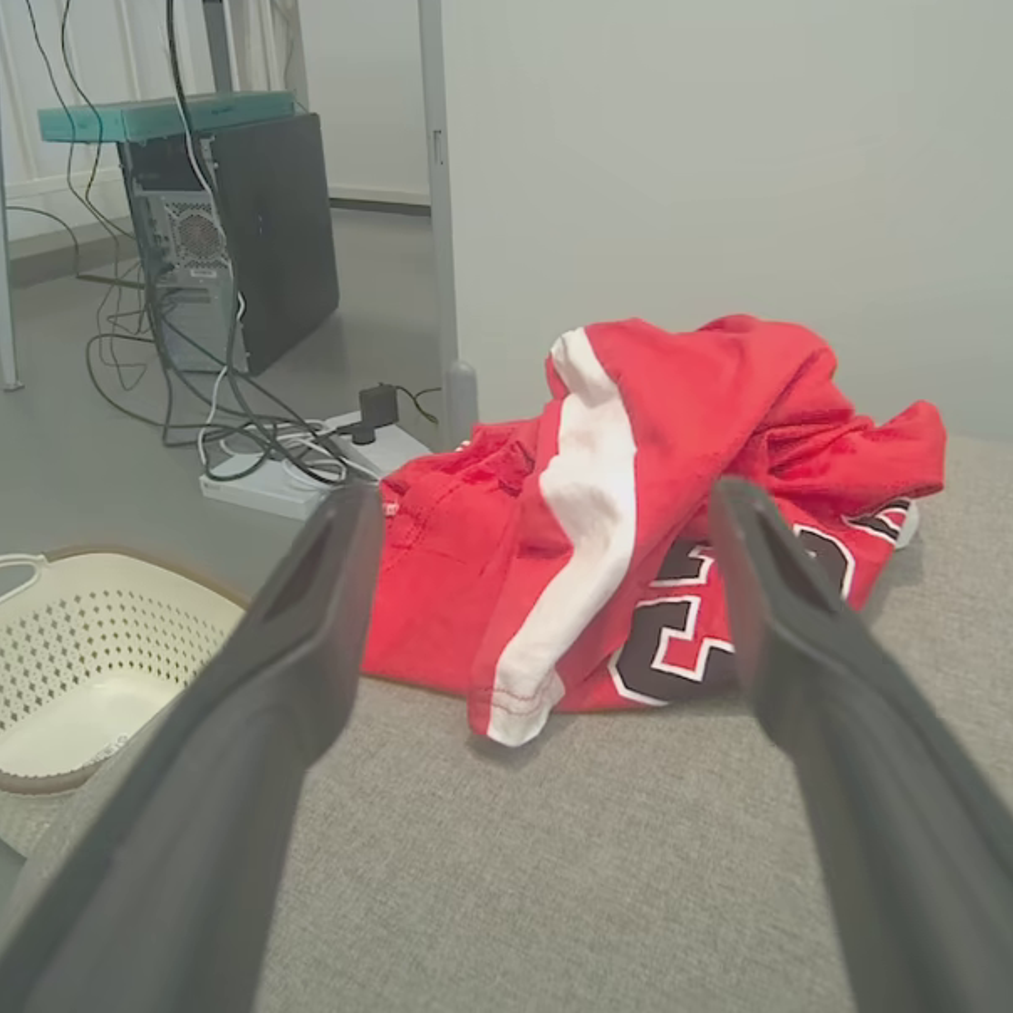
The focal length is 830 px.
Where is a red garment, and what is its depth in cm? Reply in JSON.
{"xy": [549, 599], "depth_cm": 28.0}
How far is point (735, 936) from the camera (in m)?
0.22
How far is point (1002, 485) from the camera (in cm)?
42.5
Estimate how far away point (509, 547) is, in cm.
32.8
